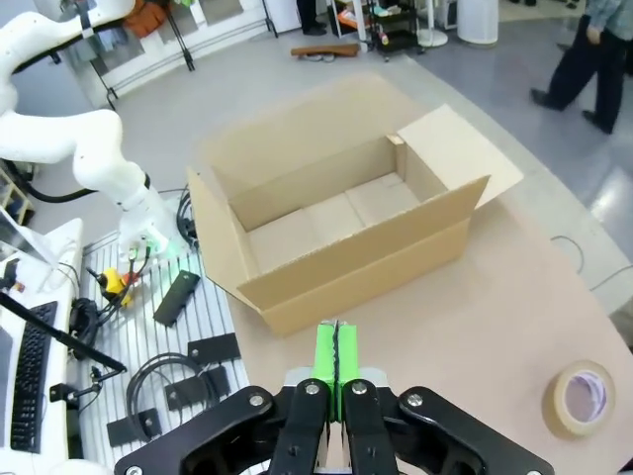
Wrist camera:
The spot at pixel (x=248, y=200) or the spot at pixel (x=449, y=188), which one's closer? -> That would be the spot at pixel (x=449, y=188).
Out of the spot at pixel (x=602, y=103) and the spot at pixel (x=158, y=109), which is closer in? -> The spot at pixel (x=602, y=103) is the nearer one.
Which is at less depth: the spot at pixel (x=408, y=25) or the spot at pixel (x=496, y=403)? -> The nearer one is the spot at pixel (x=496, y=403).
